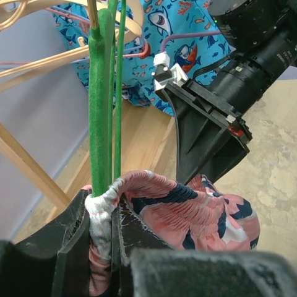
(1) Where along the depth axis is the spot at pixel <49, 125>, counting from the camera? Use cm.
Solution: 81.6 cm
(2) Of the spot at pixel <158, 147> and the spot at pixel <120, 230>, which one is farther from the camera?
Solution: the spot at pixel <158, 147>
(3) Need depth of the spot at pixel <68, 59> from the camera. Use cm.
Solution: 44.7 cm
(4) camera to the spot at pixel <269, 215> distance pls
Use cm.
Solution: 53.7 cm
